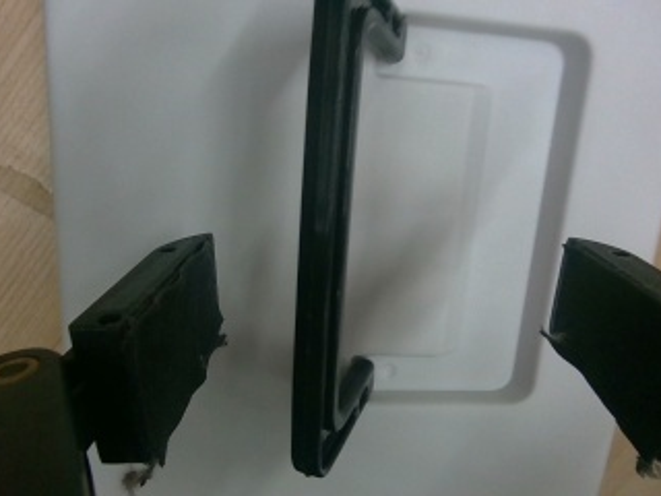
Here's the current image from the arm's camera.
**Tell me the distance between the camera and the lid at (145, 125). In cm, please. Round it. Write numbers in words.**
ten centimetres

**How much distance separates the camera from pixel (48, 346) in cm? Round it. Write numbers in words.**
sixteen centimetres

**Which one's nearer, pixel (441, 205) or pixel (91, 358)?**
pixel (91, 358)

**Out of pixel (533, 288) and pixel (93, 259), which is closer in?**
pixel (93, 259)

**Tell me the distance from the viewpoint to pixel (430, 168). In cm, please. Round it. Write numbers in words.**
thirteen centimetres

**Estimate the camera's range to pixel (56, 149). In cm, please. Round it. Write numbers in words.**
twelve centimetres

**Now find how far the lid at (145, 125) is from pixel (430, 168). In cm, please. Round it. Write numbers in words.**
eight centimetres

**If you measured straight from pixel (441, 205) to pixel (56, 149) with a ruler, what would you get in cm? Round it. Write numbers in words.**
eleven centimetres

